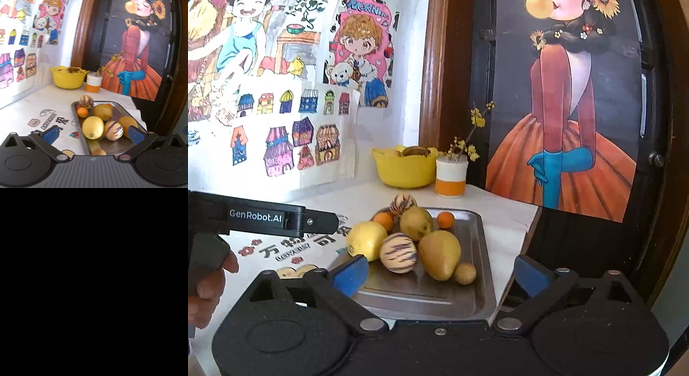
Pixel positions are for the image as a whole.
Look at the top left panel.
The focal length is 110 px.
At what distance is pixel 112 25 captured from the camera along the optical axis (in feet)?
2.471

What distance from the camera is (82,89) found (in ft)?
1.979

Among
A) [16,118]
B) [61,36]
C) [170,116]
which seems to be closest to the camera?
[16,118]

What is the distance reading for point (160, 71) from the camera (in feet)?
2.756

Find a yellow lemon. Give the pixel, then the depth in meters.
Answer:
[93, 127], 0.237 meters

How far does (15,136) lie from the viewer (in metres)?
0.074

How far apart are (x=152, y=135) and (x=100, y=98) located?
443 mm

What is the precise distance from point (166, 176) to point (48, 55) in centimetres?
60.2

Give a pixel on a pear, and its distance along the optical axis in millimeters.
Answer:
[103, 112], 319 millimeters

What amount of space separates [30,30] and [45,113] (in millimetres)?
321

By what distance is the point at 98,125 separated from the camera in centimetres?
24.2

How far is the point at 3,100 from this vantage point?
0.261m

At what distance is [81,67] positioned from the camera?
2.263 feet

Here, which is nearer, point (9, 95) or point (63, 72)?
point (9, 95)

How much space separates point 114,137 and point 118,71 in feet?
2.365

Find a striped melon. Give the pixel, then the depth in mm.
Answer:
(114,130), 242 mm

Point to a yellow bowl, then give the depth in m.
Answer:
(68,79), 0.510 m

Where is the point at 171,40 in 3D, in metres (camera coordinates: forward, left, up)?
(0.729, -0.737, 0.521)

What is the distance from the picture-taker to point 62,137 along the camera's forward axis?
0.240 meters

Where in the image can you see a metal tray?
[122, 110]

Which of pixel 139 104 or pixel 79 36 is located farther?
pixel 139 104

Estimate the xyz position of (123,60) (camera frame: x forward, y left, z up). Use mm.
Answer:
(844, -243, 285)
